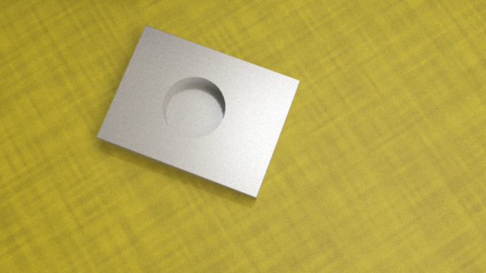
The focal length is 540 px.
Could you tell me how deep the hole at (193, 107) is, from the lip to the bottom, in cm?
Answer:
1.8
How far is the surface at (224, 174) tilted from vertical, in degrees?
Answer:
90
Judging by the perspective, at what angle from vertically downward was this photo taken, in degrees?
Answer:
11
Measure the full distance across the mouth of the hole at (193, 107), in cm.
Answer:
3.7
